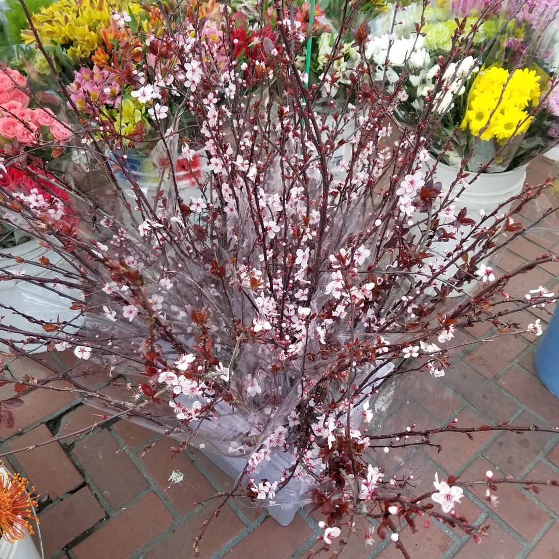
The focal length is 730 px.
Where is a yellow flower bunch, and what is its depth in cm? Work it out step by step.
Position in the image: (501, 103)
Edge pixels: (473, 134), (532, 70)
Apparent span = sqrt((532 - 473)^2 + (134 - 70)^2) = 87 px
True span ≈ 19.6 cm
Distance from the camera = focal length * true span / apparent span = 730 * 19.6 / 87 = 164.5 cm
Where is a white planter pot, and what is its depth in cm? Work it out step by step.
Position in the image: (265, 470)
Edge pixels: (200, 448), (320, 460)
Apparent span = sqrt((320 - 200)^2 + (460 - 448)^2) = 121 px
True span ≈ 22.5 cm
Distance from the camera = focal length * true span / apparent span = 730 * 22.5 / 121 = 135.7 cm
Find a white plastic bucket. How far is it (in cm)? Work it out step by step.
Position in the image: (473, 204)
Edge pixels: (423, 278), (491, 173)
Apparent span = sqrt((491 - 423)^2 + (278 - 173)^2) = 125 px
True span ≈ 32.7 cm
Distance from the camera = focal length * true span / apparent span = 730 * 32.7 / 125 = 191.0 cm
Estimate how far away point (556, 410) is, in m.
1.870
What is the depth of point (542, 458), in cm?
176.5
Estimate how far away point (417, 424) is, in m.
1.322
